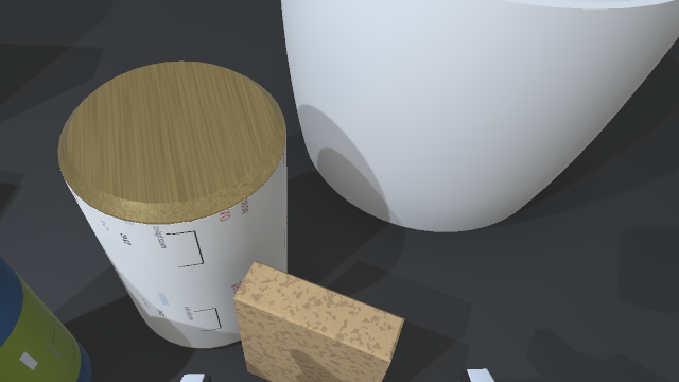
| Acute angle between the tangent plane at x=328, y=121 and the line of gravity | 7° |
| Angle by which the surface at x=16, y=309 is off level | 90° |
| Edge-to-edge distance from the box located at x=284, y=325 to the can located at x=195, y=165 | 0.5 centimetres |
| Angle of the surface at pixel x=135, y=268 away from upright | 0° |
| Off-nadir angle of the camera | 38° |
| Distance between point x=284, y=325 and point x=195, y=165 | 6.0 centimetres |
